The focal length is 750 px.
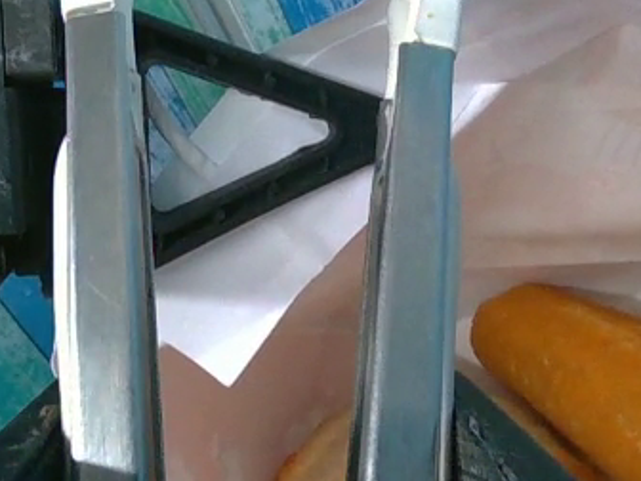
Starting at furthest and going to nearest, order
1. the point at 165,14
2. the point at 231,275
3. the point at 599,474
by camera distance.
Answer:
the point at 165,14
the point at 599,474
the point at 231,275

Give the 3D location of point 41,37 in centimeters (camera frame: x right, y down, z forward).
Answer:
(-4.9, -3.6, 12.5)

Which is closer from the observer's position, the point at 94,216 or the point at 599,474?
the point at 94,216

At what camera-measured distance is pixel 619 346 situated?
0.309 metres

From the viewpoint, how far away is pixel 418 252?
3.36 inches

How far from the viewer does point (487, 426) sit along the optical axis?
8.0 centimetres

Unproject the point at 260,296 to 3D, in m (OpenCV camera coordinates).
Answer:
(-0.015, 0.013, 0.186)

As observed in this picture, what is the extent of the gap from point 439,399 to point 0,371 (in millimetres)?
651

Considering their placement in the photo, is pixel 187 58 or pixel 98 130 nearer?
pixel 98 130

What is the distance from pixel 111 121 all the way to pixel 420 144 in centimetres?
3.6

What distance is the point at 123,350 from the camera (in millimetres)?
80

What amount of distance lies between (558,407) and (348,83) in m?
0.196

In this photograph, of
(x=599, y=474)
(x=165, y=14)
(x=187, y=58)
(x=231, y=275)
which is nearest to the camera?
(x=187, y=58)

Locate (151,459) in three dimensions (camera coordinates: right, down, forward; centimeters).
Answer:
(-1.8, 2.3, 8.0)

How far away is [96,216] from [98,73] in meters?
0.017

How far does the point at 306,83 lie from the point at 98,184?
0.325 ft

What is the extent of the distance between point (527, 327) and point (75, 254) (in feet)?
0.938

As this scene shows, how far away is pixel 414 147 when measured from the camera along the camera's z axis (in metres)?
0.087

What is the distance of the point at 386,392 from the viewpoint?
0.271ft

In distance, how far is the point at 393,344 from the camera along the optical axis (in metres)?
0.083

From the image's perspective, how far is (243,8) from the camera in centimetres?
67.8

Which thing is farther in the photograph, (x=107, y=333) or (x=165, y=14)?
(x=165, y=14)

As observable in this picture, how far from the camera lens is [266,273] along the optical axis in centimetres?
18.6
